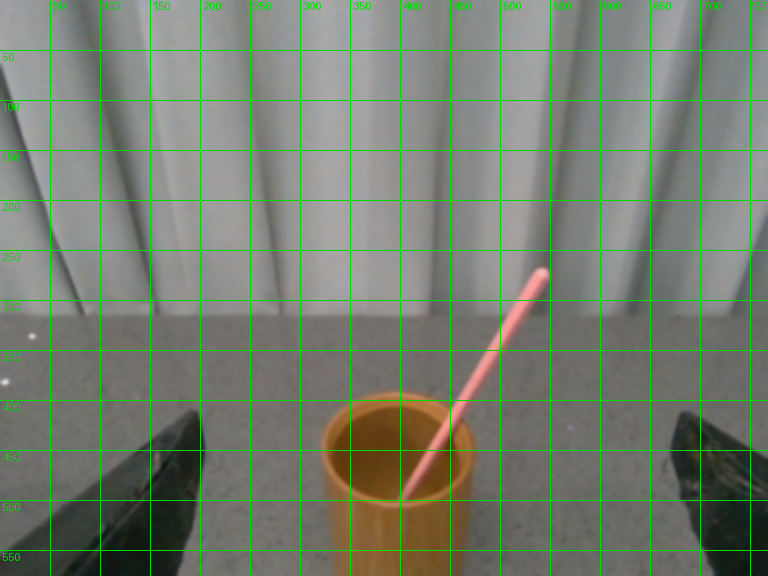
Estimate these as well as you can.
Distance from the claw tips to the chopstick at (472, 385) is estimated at 209 millimeters.
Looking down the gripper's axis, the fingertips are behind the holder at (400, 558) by 107 millimeters.
